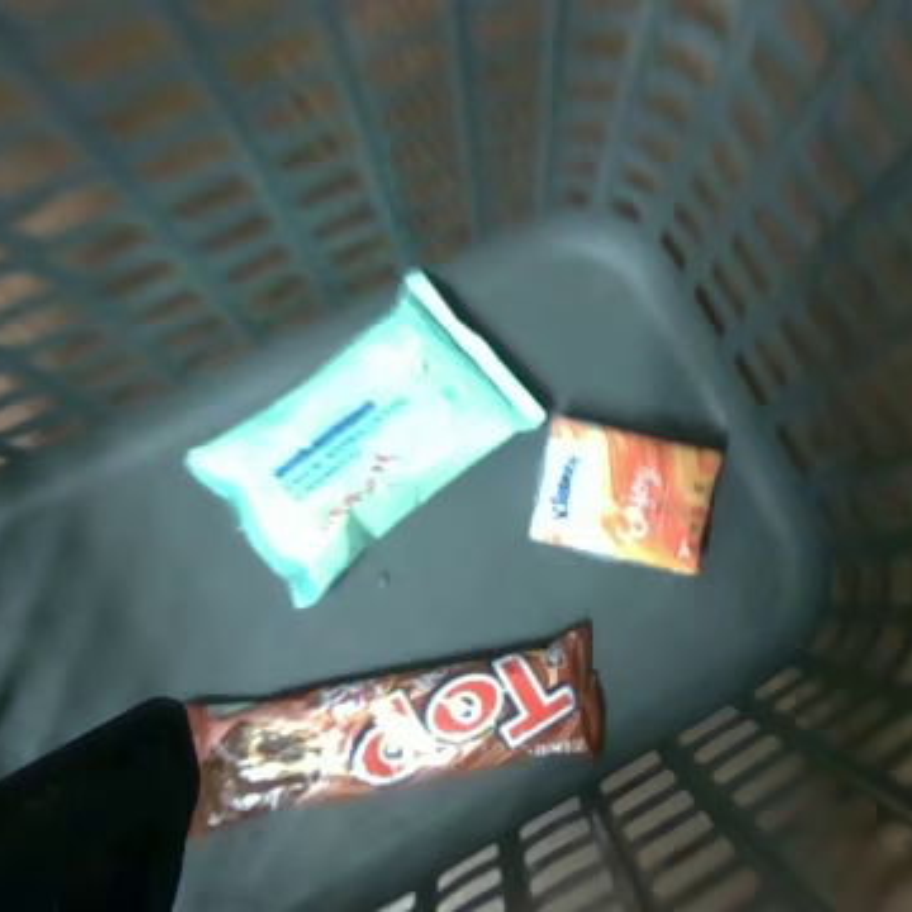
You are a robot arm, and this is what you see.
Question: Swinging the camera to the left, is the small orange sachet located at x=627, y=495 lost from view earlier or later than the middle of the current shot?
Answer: Earlier

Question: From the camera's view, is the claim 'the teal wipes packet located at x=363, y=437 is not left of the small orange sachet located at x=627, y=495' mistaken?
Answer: Yes

